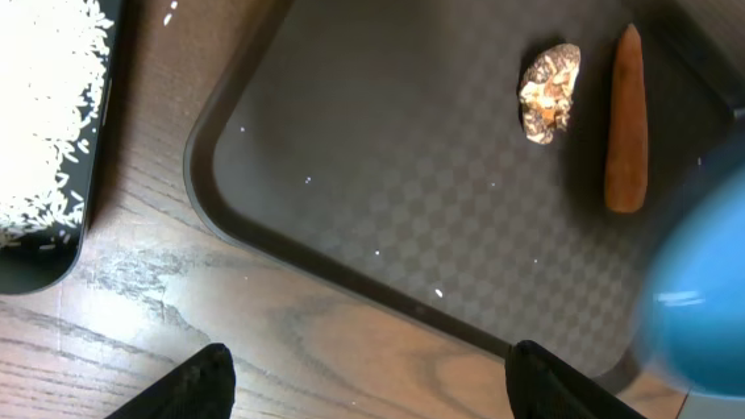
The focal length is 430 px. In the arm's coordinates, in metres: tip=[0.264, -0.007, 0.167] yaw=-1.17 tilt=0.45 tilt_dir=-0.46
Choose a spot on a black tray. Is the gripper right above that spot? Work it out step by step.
Black tray: at (16, 270)
Spot straight below the gripper: (269, 222)
Offset right in the picture ≈ -0.122 m
Offset up in the picture ≈ -0.013 m
Picture right, in the arm's axes = (cos(yaw), sin(yaw)) = (cos(-1.17), sin(-1.17)) = (0.390, -0.921)
Picture up, in the arm's axes = (-sin(yaw), cos(yaw)) = (0.921, 0.390)
Move = offset right * picture right + offset up * picture up = -0.122 * (0.390, -0.921) + (-0.013) * (0.921, 0.390) = (-0.060, 0.107) m
New position = tip + move = (0.264, -0.007) + (-0.060, 0.107) = (0.204, 0.100) m
Distance to move = sqrt((-0.060)^2 + 0.107^2) = 0.123 m
Lined up (within 0.02 m)? 0.123 >= 0.02, so no
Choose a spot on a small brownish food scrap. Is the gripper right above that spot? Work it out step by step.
Small brownish food scrap: at (548, 82)
Spot straight below the gripper: (269, 222)
Offset right in the picture ≈ 0.179 m
Offset up in the picture ≈ 0.089 m
Picture right, in the arm's axes = (cos(yaw), sin(yaw)) = (cos(-1.17), sin(-1.17)) = (0.390, -0.921)
Picture up, in the arm's axes = (-sin(yaw), cos(yaw)) = (0.921, 0.390)
Move = offset right * picture right + offset up * picture up = 0.179 * (0.390, -0.921) + 0.089 * (0.921, 0.390) = (0.152, -0.130) m
New position = tip + move = (0.264, -0.007) + (0.152, -0.130) = (0.416, -0.137) m
Distance to move = sqrt(0.152^2 + (-0.130)^2) = 0.200 m
Lined up (within 0.02 m)? 0.200 >= 0.02, so no
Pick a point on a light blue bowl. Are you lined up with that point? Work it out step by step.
Light blue bowl: at (691, 318)
Spot straight below the gripper: (269, 222)
Offset right in the picture ≈ 0.251 m
Offset up in the picture ≈ -0.060 m
Picture right, in the arm's axes = (cos(yaw), sin(yaw)) = (cos(-1.17), sin(-1.17)) = (0.390, -0.921)
Picture up, in the arm's axes = (-sin(yaw), cos(yaw)) = (0.921, 0.390)
Move = offset right * picture right + offset up * picture up = 0.251 * (0.390, -0.921) + (-0.060) * (0.921, 0.390) = (0.043, -0.255) m
New position = tip + move = (0.264, -0.007) + (0.043, -0.255) = (0.307, -0.262) m
Distance to move = sqrt(0.043^2 + (-0.255)^2) = 0.259 m
Lined up (within 0.02 m)? 0.259 >= 0.02, so no
